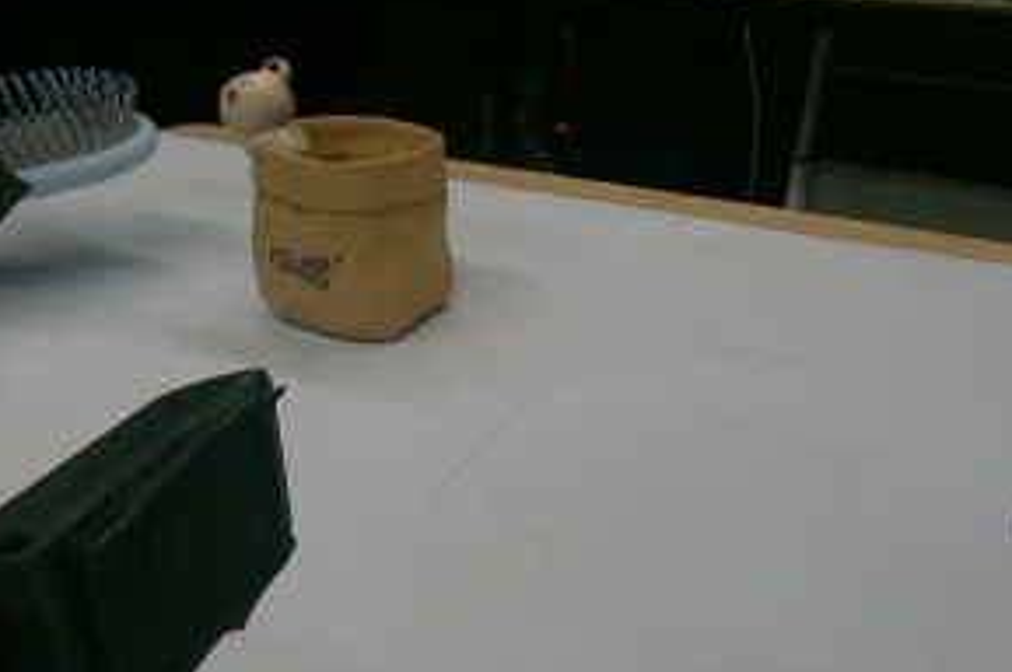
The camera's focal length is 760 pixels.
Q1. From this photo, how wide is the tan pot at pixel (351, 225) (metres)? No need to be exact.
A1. Best guess: 0.08 m.

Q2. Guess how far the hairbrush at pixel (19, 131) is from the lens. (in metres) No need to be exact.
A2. Roughly 0.35 m.

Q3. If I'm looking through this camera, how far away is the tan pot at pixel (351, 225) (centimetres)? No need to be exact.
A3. Looks like 29 cm.

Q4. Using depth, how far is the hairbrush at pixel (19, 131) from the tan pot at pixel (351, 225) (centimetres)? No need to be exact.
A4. 19 cm or so.

